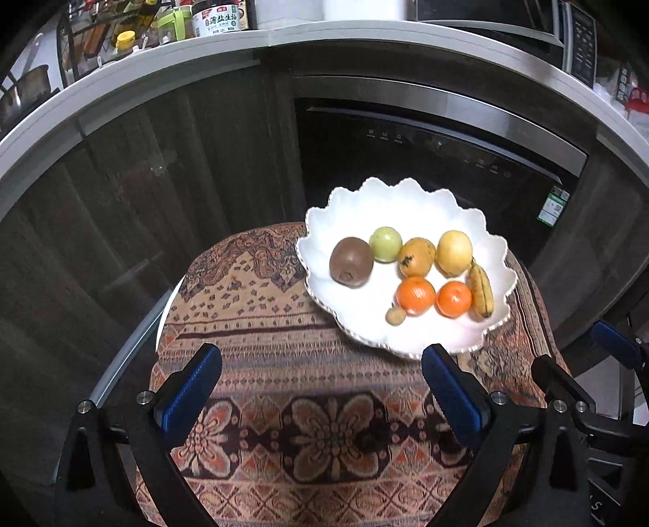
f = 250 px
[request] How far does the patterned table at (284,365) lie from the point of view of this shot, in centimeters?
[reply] about 26.9 cm
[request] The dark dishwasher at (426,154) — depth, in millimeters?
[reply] about 402 mm
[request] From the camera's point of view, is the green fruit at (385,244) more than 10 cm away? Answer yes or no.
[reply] yes
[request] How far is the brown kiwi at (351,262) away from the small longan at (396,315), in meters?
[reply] about 0.082 m
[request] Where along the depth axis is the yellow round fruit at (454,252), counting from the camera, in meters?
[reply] about 0.296 m
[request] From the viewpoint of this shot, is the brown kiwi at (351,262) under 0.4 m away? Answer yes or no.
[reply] yes
